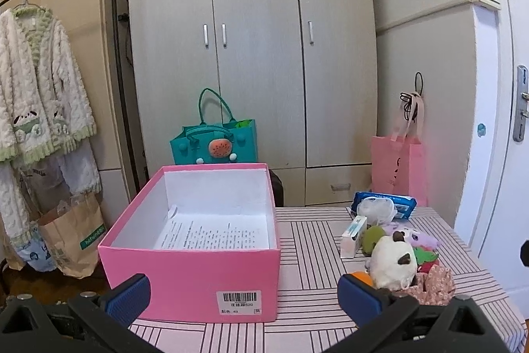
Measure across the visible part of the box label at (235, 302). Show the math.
Real span ≈ 5.0 cm
Opposite edges: (218, 303), (261, 302)
Span in pixels = √((261 - 218)² + (303 - 302)²) = 43 px
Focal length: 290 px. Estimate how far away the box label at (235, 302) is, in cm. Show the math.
Depth = focal length · real span / span in pixels = 290 · 5.0 / 43 = 33.7 cm
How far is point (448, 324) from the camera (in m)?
0.065
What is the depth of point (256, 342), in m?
0.316
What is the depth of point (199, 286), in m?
0.314
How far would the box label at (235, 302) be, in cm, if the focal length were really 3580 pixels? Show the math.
Depth = focal length · real span / span in pixels = 3580 · 5.0 / 43 = 416.3 cm
